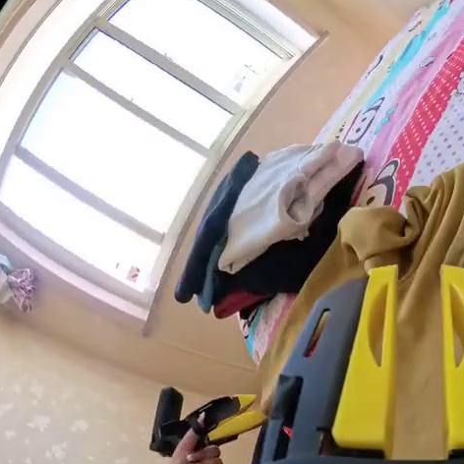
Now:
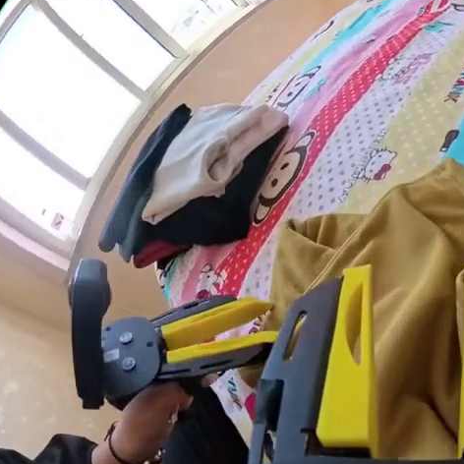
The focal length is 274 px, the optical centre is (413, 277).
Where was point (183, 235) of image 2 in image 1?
[264, 284]
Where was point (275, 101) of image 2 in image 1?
[344, 139]
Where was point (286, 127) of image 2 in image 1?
[362, 162]
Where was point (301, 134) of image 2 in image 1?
[381, 165]
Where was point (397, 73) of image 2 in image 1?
out of view
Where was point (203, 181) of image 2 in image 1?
[282, 223]
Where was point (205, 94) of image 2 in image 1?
[269, 147]
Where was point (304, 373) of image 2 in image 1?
on the gripper
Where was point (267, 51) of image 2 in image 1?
[322, 98]
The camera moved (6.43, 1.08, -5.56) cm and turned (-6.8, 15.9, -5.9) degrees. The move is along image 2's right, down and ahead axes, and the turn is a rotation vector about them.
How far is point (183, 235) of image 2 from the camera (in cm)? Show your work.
Same point in image 1: (264, 284)
Lens distortion: too large to triangulate
Depth by eye ≈ 43.6 cm
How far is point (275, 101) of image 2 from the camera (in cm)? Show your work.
Same point in image 1: (344, 139)
Lens distortion: too large to triangulate
Depth by eye ≈ 63.7 cm
